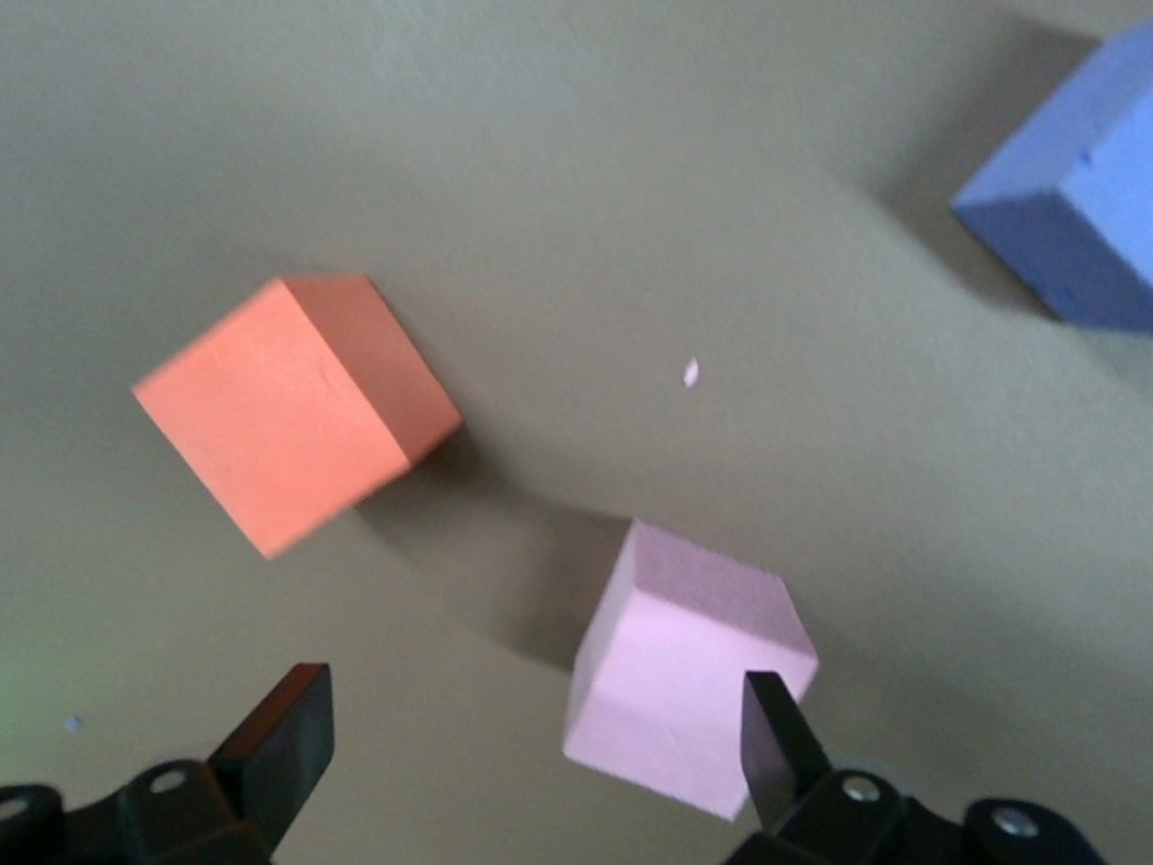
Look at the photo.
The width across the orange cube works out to 3.1 in.
